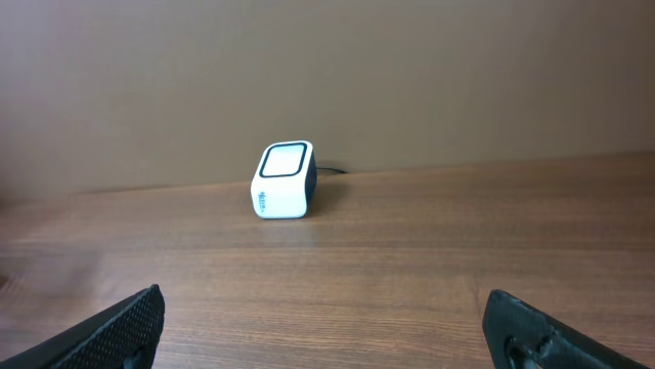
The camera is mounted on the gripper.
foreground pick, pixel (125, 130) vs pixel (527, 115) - pixel (527, 115)
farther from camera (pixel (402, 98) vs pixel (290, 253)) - pixel (402, 98)
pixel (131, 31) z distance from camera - 59.3cm
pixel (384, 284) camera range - 36.1cm
